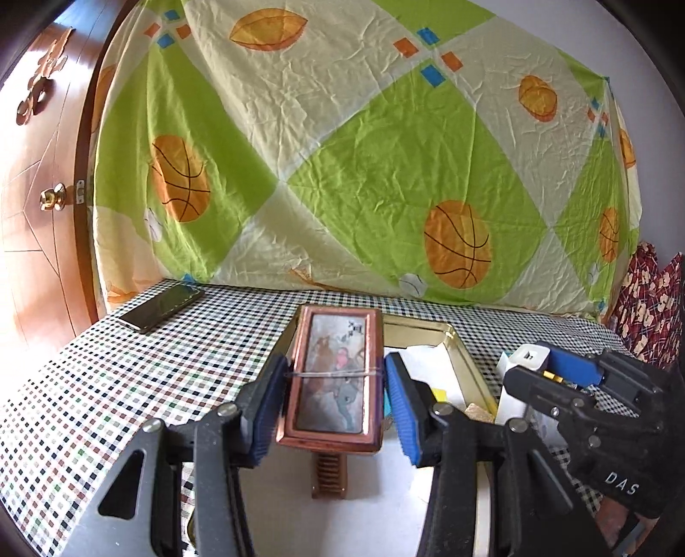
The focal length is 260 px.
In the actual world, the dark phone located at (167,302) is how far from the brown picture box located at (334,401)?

About 38.3 cm

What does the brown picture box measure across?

About 3.9 cm

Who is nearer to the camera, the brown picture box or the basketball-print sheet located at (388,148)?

The brown picture box

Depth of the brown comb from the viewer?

About 15.1 cm

